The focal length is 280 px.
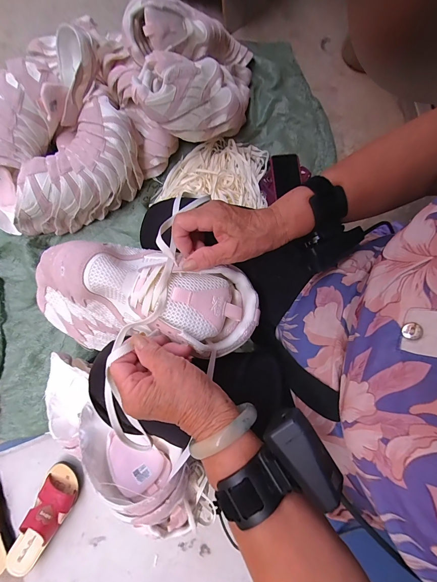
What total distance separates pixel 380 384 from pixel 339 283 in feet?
0.441

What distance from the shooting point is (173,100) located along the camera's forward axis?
61.1 centimetres

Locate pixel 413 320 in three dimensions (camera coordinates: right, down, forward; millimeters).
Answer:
(140, 21, 203)

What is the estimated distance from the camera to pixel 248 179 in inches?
30.81

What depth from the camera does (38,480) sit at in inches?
27.05

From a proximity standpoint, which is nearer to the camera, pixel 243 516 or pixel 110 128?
pixel 243 516

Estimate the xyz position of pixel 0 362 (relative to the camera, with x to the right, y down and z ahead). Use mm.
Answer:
(-557, 183, 719)

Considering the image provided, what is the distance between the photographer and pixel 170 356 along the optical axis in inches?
9.71

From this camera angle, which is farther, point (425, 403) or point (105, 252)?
point (105, 252)

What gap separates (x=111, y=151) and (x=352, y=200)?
594mm

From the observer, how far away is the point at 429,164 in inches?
10.48

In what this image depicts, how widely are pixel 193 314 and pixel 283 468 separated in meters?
0.159

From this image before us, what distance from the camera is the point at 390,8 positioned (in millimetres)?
499

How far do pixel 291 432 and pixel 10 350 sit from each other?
0.792 metres

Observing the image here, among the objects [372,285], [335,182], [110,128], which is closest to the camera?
[372,285]

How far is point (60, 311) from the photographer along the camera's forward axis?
0.390 meters

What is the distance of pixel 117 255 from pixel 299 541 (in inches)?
12.04

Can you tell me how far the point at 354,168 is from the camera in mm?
281

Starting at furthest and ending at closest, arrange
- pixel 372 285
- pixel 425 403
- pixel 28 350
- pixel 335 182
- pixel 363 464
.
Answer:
pixel 28 350
pixel 335 182
pixel 372 285
pixel 363 464
pixel 425 403

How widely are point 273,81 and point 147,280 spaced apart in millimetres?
922

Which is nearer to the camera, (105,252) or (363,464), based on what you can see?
(363,464)

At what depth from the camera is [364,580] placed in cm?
20.6

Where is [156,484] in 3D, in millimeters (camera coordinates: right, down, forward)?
(-107, 334, 485)
